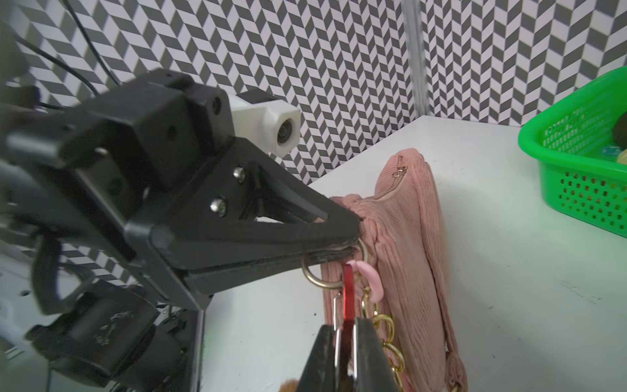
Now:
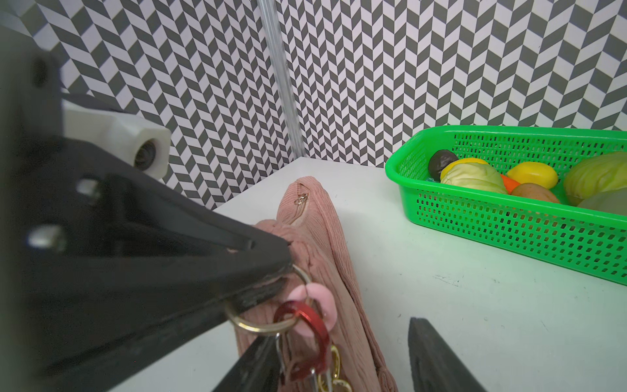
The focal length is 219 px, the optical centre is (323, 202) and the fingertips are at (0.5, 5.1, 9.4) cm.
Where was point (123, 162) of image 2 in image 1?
[261, 151]
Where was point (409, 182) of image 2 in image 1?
[552, 156]
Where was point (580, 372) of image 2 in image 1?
out of view
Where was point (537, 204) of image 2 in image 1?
out of view
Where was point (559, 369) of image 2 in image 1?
out of view
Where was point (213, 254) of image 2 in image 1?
[296, 223]
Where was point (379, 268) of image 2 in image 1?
[483, 253]
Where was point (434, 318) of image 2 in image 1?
[539, 327]
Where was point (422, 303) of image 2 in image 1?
[527, 305]
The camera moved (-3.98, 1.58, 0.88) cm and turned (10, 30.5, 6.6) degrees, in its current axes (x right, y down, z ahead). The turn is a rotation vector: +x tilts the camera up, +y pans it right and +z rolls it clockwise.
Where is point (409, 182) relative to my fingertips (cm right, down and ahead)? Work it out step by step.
Same point in image 1: (552, 156)
Lens distortion: small
Corrected for the turn = (552, 156) rotated by (-10, -30.5, -6.6) degrees = (380, 190)
Parallax in x = 380 - 409 = -29 px
Pixels from centre = 380 - 323 = 57 px
Depth = (focal length * move right - pixels from centre * move ahead) / parallax = (219 * (-3.98) - 57 * 0.88) / (-29) = (-871.62 - 50.16) / (-29) = -921.78 / (-29) = 31.8 cm
Right of the camera: about 12.4 cm
Down from the camera: about -2.7 cm
From the fingertips = (right, down, depth) - fingertips = (12.4, -2.7, 31.8) - (0.5, 5.1, 9.4) = (11.9, -7.8, 22.4) cm
Would the fingertips close on that exact spot? no
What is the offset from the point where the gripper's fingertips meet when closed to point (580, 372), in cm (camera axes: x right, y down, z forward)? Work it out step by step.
Same point in image 1: out of view, so can't triangulate
Depth: about 19.0 cm
Right of the camera: about 22.4 cm
Down from the camera: about 13.9 cm
From the fingertips = (right, down, depth) - fingertips = (22.4, 13.9, 19.0) - (0.5, 5.1, 9.4) = (21.9, 8.8, 9.6) cm
Would the fingertips close on that exact spot? no
